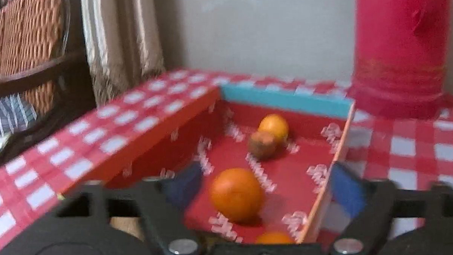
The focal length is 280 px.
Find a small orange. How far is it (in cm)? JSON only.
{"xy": [273, 127], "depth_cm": 30.3}
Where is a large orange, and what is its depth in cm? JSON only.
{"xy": [236, 194], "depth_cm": 20.1}
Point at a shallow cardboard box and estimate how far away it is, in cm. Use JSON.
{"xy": [285, 100], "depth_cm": 32.0}
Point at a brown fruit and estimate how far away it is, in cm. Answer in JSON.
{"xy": [262, 144], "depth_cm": 28.1}
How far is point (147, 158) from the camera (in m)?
0.244
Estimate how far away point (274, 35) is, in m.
0.555
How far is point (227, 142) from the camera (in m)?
0.329
